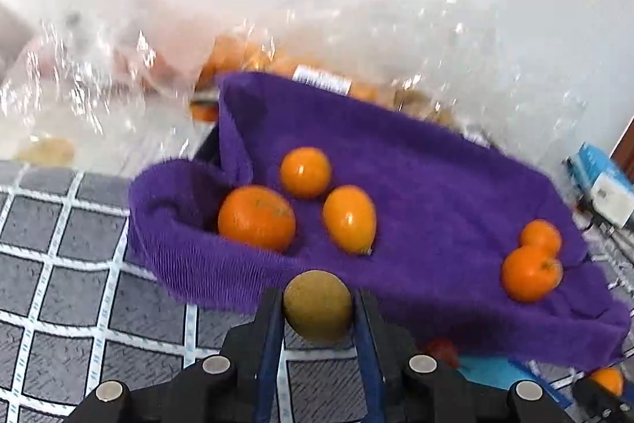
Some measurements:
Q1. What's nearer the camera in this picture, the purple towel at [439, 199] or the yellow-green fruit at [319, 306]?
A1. The yellow-green fruit

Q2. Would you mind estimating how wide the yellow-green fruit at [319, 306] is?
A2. 2.2 centimeters

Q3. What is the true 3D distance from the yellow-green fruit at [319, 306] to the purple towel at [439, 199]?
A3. 21.2 centimeters

